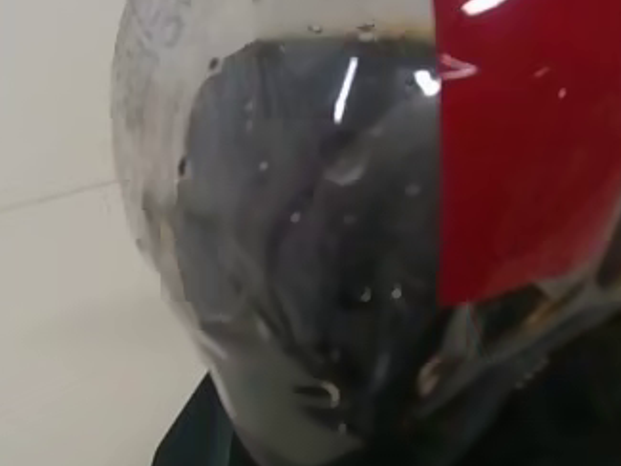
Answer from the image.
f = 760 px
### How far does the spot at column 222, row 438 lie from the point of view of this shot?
About 0.070m from the camera.

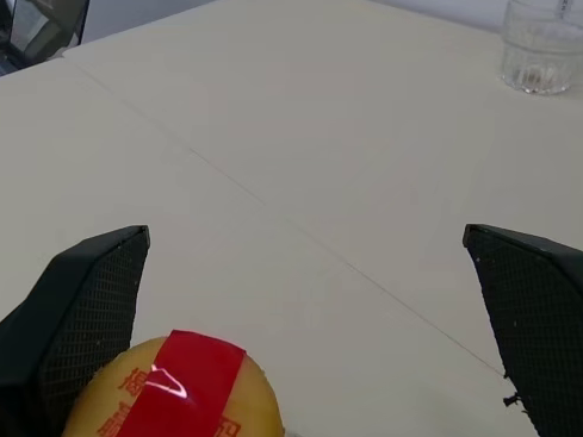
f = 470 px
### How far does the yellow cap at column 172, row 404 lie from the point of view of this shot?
About 0.066m from the camera.

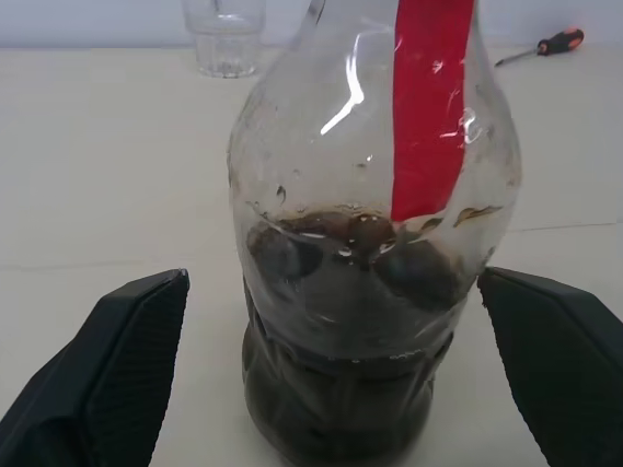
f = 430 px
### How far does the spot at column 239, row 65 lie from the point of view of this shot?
About 0.430m from the camera.

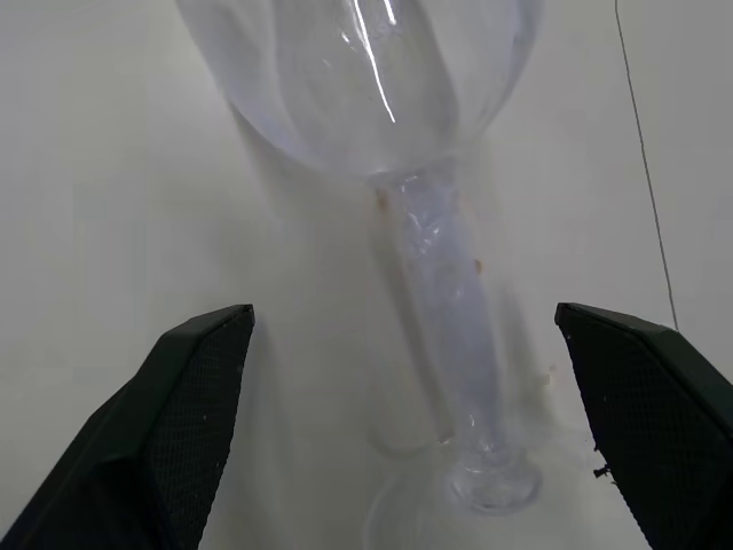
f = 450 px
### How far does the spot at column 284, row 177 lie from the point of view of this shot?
About 0.121m from the camera.

